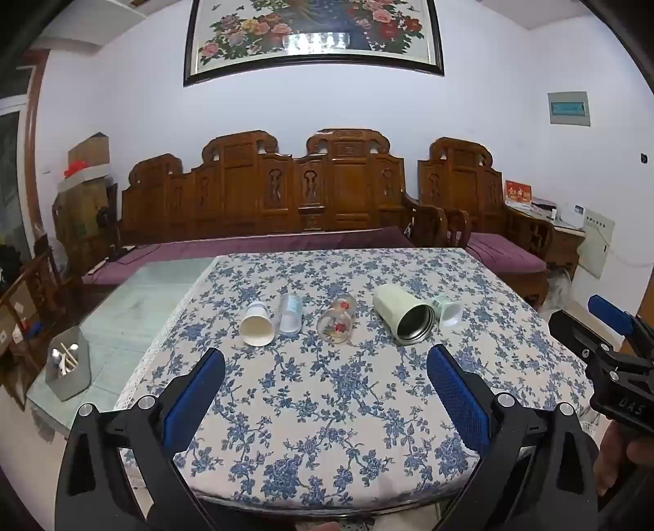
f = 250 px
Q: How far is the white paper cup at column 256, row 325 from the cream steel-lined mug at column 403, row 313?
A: 275 millimetres.
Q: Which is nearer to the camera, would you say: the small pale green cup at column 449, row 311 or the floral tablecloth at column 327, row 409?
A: The floral tablecloth.
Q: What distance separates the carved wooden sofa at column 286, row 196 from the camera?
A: 1492 millimetres.
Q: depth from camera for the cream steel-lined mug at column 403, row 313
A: 434 millimetres.
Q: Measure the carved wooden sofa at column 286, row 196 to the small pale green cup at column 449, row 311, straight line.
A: 1259 millimetres.
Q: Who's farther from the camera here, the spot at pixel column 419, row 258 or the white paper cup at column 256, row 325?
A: The spot at pixel column 419, row 258.
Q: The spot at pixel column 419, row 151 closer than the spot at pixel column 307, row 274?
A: No.
